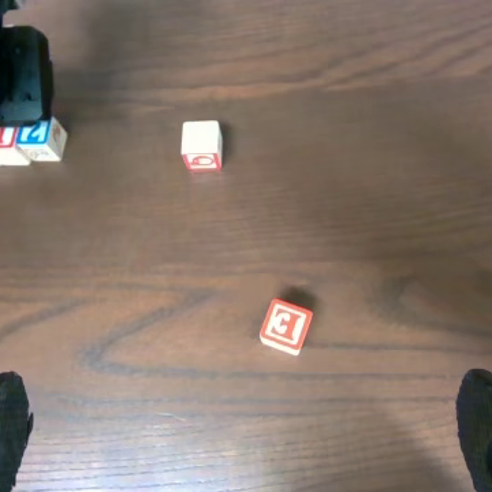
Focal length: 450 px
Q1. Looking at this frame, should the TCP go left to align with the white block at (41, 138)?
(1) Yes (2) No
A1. 1

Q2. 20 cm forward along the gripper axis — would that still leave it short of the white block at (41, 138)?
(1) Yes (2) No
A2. 1

